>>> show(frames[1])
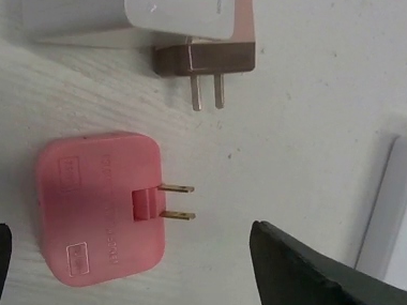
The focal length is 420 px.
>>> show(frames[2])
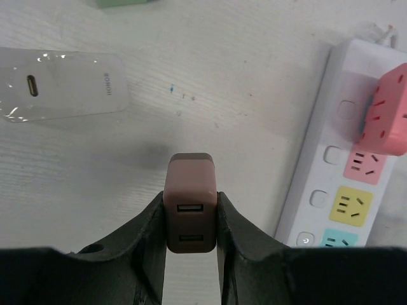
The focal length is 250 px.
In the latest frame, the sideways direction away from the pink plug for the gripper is left.
